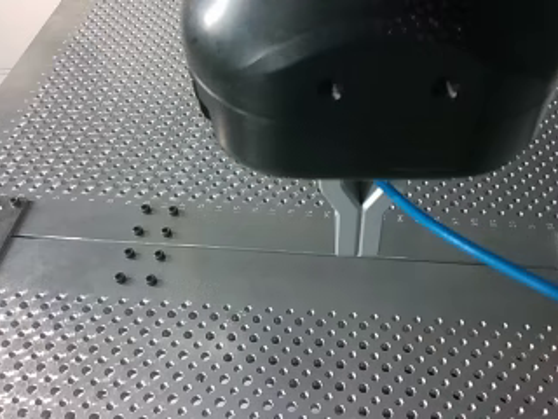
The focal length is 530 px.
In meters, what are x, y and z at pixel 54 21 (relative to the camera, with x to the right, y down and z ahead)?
(-0.343, -0.287, 0.853)

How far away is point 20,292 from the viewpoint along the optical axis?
1.722ft

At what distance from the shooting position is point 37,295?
522 millimetres

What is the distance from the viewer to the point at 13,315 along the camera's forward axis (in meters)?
0.509

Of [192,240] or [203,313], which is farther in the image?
[192,240]

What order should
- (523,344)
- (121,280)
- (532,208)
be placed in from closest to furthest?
1. (523,344)
2. (121,280)
3. (532,208)

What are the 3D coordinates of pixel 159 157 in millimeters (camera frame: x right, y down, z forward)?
(-141, -61, 643)

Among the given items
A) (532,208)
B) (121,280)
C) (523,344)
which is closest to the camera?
(523,344)

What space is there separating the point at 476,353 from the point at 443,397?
5.4cm

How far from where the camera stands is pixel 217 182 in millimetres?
613

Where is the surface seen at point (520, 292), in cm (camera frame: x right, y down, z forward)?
(23.4, 8.0, 49.9)

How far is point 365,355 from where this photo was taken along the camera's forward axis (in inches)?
18.28

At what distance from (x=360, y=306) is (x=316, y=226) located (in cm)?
10.7

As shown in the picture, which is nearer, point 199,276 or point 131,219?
point 199,276

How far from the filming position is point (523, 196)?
58.2 cm

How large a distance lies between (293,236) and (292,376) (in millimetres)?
154

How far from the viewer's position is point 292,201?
589 millimetres

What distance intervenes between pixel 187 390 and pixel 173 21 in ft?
1.963

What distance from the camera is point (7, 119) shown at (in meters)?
0.699

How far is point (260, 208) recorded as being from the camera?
58.5 centimetres

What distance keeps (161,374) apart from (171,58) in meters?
0.480

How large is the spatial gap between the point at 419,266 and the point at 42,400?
1.180ft

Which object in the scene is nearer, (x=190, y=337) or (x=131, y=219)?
(x=190, y=337)
